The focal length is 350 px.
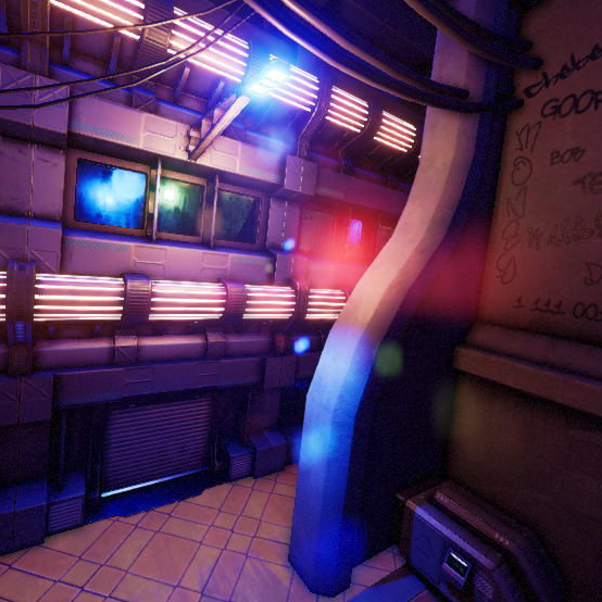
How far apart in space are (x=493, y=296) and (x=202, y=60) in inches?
289

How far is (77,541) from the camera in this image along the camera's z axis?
626 cm

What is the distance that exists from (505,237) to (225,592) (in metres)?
8.20

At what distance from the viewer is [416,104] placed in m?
10.8

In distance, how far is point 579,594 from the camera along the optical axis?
590 centimetres

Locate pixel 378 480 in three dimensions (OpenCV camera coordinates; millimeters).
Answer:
(1407, 3261, 6494)

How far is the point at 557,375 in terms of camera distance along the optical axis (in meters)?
5.91

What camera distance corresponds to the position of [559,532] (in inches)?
241

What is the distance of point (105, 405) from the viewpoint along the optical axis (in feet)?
22.3

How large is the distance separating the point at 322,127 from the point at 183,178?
355 cm

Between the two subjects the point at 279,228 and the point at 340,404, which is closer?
the point at 340,404

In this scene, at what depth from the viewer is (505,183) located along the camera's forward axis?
7224 mm

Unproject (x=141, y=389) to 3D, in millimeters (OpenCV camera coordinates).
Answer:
(-3118, 1719, 6810)

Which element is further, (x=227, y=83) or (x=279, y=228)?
(x=279, y=228)

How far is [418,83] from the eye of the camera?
5.46m

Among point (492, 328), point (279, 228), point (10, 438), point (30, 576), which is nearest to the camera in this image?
point (30, 576)

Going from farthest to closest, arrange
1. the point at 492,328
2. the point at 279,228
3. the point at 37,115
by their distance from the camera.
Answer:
the point at 279,228
the point at 492,328
the point at 37,115

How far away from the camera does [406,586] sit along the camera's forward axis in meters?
6.20

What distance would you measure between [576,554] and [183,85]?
10.6m

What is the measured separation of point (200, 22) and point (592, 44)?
22.7ft

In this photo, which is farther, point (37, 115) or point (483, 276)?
point (483, 276)

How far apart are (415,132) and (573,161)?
4.16m

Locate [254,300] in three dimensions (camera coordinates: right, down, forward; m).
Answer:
(-0.98, -0.02, 7.33)
